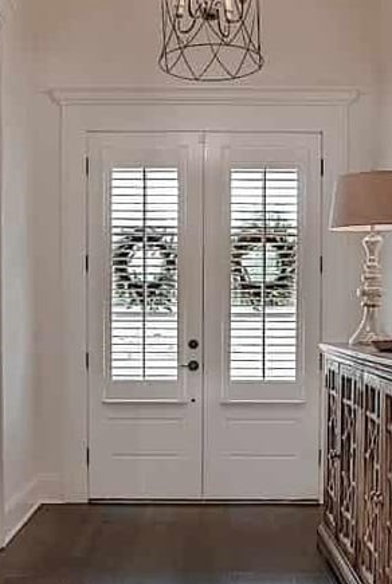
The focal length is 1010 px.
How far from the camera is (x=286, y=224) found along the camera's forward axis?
21.6 ft

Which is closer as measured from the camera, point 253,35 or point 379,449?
point 379,449

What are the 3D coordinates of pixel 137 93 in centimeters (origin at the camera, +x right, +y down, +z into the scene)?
(-38, -128, 659)

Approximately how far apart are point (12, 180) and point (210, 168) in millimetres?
1406

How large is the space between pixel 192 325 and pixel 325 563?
208 cm

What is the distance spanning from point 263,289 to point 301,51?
155cm

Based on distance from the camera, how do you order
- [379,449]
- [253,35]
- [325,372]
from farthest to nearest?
[253,35]
[325,372]
[379,449]

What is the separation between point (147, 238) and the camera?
659cm

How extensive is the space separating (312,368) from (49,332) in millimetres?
1734

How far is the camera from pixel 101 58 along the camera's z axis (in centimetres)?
661

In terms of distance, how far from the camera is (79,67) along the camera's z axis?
661 centimetres

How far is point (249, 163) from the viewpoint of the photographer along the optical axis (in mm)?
6588

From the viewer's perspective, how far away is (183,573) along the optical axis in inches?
187

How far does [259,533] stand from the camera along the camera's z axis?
563cm

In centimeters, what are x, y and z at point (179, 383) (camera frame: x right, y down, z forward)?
(-11, 60, 655)

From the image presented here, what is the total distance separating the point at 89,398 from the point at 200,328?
34.0 inches

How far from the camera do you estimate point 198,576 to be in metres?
4.70

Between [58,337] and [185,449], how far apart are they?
111 centimetres

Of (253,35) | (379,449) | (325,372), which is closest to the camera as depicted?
(379,449)

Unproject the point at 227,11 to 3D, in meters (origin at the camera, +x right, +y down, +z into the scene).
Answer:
(0.15, -1.28, 4.69)

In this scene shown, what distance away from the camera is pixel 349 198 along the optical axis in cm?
523

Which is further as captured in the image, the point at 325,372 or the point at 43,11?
the point at 43,11

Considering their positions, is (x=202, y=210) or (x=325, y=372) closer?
(x=325, y=372)
